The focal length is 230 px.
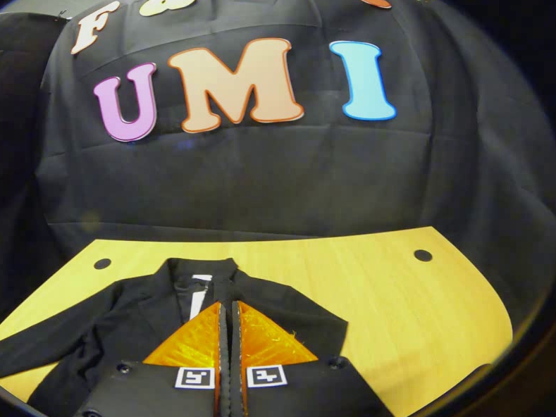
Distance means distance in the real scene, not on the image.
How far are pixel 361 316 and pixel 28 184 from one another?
1.303 metres

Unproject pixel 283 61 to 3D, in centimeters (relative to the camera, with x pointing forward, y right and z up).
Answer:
(55.4, 4.8, 48.2)

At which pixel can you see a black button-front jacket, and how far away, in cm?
(130, 315), 32.3 cm

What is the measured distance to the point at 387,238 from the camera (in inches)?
24.49

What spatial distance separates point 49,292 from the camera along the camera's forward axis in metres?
0.318

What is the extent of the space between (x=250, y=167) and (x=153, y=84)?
0.454 m

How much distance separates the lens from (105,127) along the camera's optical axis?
61.3cm

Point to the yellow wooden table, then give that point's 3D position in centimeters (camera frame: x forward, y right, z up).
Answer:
[412,301], at (37.4, 28.5, -19.5)

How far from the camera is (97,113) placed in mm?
587

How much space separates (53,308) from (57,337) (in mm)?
127

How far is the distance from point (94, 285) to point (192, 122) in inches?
23.32

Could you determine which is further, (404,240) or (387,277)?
(404,240)

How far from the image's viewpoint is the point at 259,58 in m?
0.550

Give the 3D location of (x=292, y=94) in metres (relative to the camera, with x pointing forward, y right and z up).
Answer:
(0.600, 0.060, 0.372)

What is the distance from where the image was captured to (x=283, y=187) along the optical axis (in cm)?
70.8

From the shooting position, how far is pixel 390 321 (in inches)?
13.12

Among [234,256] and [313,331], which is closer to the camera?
[313,331]

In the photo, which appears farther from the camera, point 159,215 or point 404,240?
point 159,215

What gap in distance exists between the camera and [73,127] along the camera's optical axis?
0.597 meters
